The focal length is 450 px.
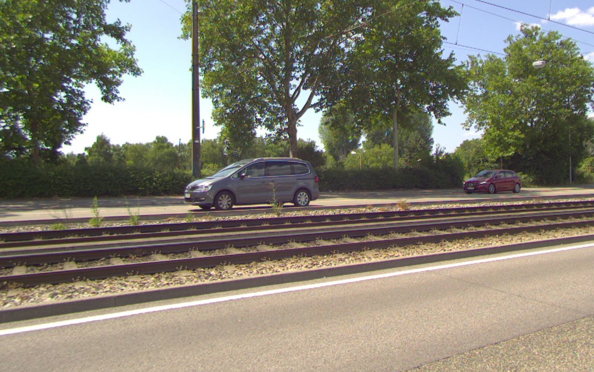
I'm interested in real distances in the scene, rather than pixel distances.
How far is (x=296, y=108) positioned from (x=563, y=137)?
27.9 m

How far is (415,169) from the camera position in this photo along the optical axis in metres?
34.9

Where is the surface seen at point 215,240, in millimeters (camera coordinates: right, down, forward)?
(-1505, 949, 8377)

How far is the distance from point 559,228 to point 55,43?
958 inches

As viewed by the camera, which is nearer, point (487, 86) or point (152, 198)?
point (152, 198)

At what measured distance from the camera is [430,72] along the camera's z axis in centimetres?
3070

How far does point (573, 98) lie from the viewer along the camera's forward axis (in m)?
40.9

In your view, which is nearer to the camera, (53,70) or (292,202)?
(292,202)

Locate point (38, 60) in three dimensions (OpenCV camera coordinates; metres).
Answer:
(-12.02, -5.59, 20.81)

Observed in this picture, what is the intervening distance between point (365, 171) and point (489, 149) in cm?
1548

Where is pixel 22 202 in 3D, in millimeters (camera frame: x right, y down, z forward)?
(-10799, 603, 17827)

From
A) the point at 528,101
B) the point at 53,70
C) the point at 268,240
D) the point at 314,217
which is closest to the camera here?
the point at 268,240

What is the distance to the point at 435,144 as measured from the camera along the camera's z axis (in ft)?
122

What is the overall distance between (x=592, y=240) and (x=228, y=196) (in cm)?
997

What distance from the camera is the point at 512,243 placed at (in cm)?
825

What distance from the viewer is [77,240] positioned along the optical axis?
26.4ft

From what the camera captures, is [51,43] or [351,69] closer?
[51,43]

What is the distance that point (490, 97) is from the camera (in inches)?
1971

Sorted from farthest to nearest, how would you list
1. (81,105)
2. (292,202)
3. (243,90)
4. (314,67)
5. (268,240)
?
(243,90), (314,67), (81,105), (292,202), (268,240)

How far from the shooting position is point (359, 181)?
103ft

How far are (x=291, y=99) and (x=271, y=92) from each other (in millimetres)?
2724

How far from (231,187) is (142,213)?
352cm

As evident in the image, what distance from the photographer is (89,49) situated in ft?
73.6
